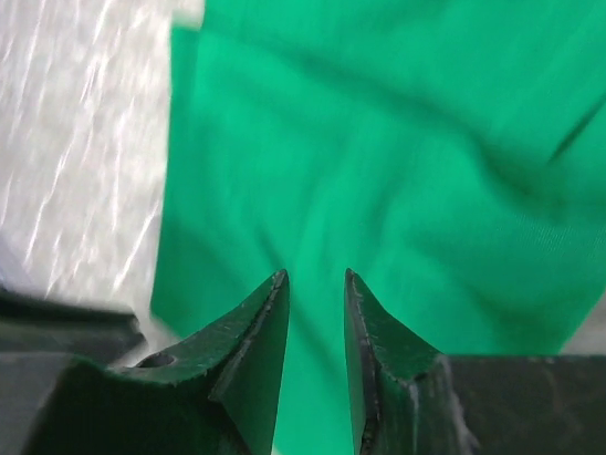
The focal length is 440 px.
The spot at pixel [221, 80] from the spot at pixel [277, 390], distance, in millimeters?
Close to 188 millimeters.

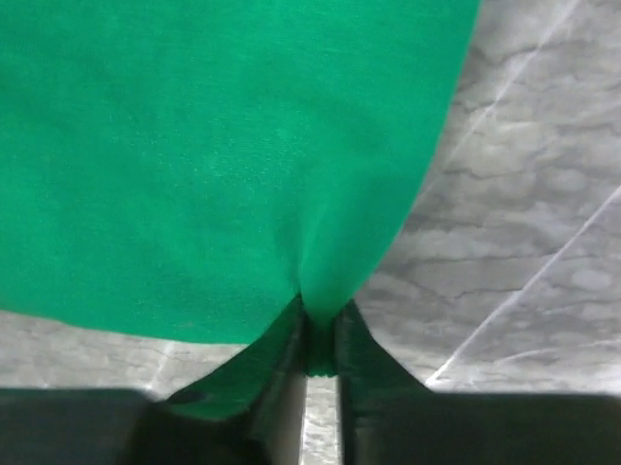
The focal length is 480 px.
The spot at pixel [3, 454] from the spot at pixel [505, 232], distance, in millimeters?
Close to 120 millimeters.

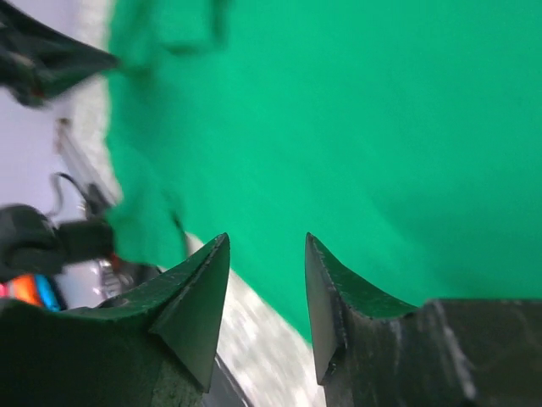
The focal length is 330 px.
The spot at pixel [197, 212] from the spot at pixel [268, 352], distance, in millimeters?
Close to 141 millimeters.

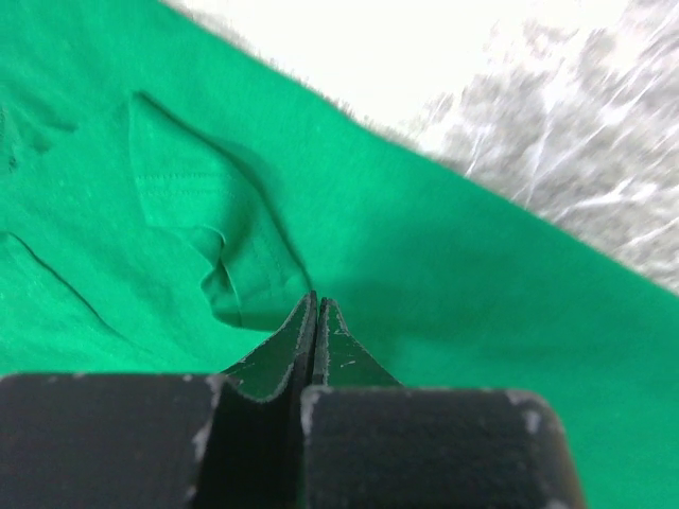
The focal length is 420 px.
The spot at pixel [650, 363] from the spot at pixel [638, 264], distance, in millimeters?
Close to 41 millimeters.

